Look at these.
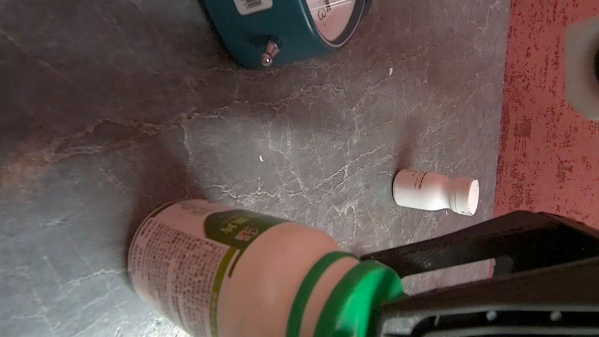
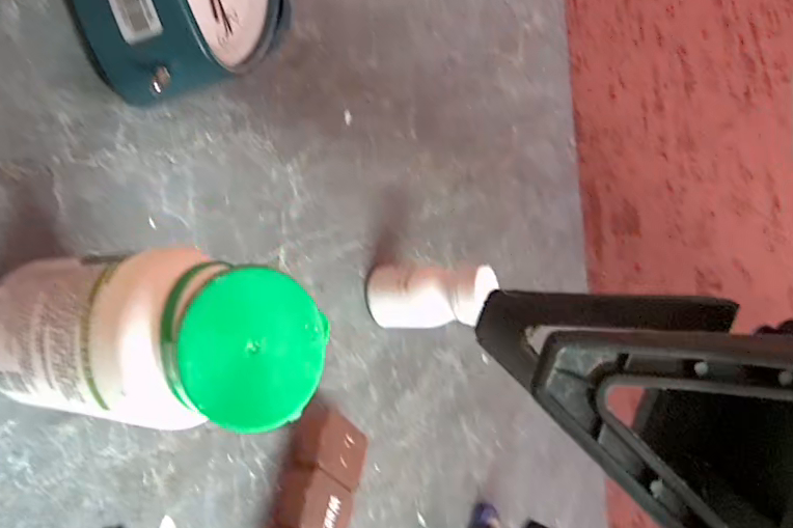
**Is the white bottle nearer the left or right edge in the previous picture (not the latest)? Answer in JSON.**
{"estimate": "right"}

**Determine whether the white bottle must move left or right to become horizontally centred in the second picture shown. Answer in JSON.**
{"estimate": "right"}

